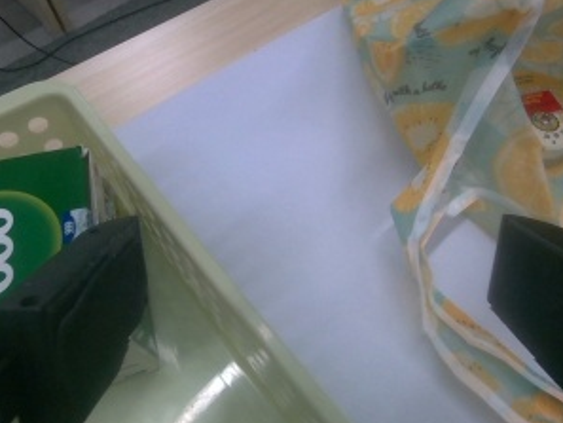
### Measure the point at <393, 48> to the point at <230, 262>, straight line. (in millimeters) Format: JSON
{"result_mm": 156}

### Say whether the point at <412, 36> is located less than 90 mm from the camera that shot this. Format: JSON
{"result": false}

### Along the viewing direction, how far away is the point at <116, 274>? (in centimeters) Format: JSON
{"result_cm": 7.7}

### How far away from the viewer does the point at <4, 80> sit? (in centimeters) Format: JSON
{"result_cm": 121.6}

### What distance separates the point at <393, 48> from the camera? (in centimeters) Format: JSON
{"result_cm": 23.8}

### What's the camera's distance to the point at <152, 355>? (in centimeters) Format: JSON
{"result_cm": 19.4}

